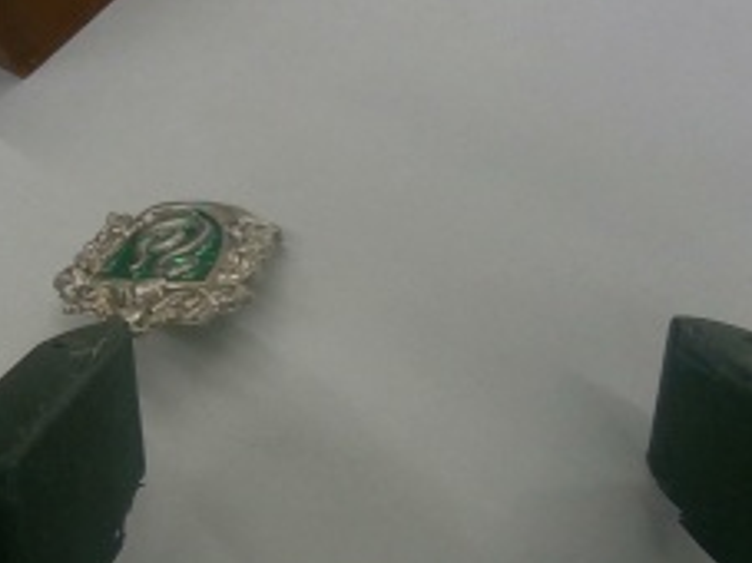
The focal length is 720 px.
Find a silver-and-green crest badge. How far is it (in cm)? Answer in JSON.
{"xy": [170, 263], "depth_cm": 11.9}
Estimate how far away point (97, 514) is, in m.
0.080
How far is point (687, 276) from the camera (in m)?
0.121
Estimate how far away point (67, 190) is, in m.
0.143
